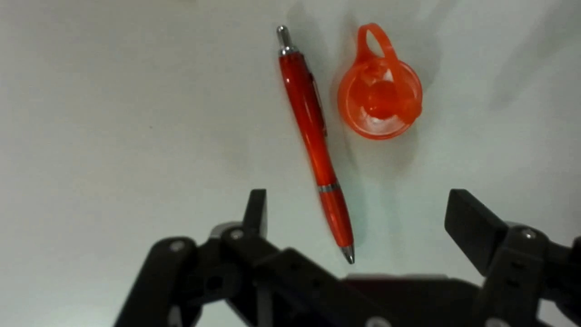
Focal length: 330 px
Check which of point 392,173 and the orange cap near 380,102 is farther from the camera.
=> Point 392,173 is further.
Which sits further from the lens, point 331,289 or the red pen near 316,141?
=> It would be the red pen near 316,141.
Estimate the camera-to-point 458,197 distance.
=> Close to 5.8 inches.
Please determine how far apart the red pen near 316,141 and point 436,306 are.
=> About 4.1 inches.
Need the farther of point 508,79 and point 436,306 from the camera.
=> point 508,79
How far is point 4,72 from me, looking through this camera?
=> I'd say 6.2 inches.
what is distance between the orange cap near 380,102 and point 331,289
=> I get 4.2 inches.
